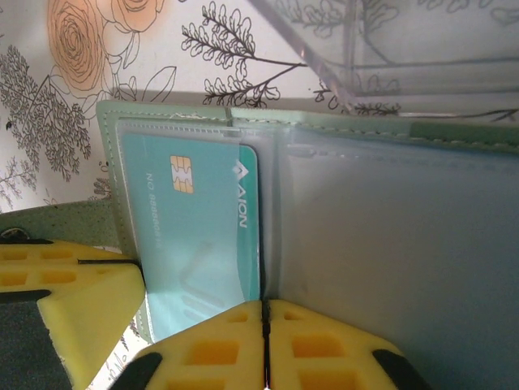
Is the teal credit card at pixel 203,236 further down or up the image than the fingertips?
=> In the image, the teal credit card at pixel 203,236 appears further up.
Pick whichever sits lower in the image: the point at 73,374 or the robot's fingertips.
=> In the image, the point at 73,374 appears lower than the robot's fingertips.
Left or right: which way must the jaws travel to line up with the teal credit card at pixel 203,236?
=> I'm going with left.
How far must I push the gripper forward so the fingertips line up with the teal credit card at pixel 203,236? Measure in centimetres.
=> Approx. 1.2cm.
